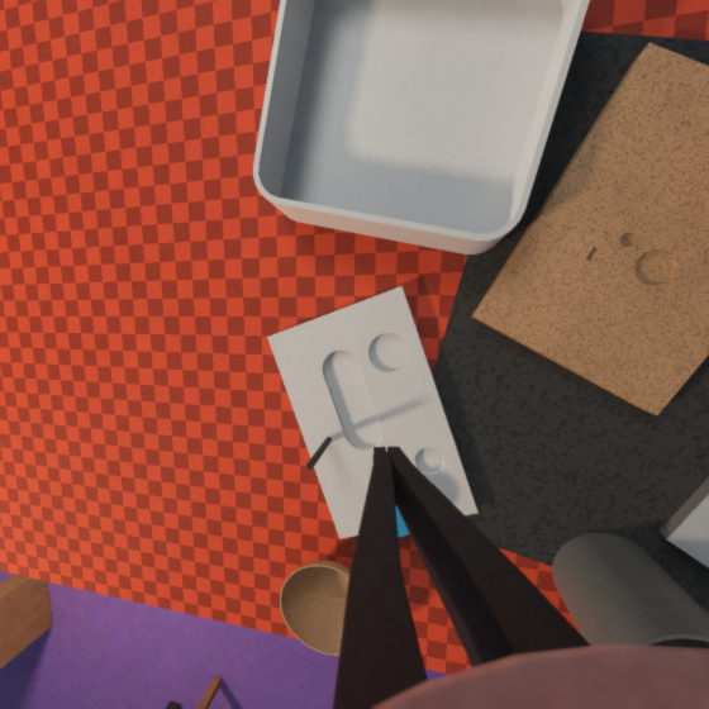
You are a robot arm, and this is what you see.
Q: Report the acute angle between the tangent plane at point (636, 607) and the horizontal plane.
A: 90°
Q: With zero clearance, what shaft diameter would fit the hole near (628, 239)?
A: 0.4 inches
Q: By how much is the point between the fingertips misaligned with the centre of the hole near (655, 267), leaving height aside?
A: 8.3 inches
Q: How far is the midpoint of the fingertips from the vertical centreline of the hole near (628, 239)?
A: 8.1 inches
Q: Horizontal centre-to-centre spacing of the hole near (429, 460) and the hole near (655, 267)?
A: 8.8 inches
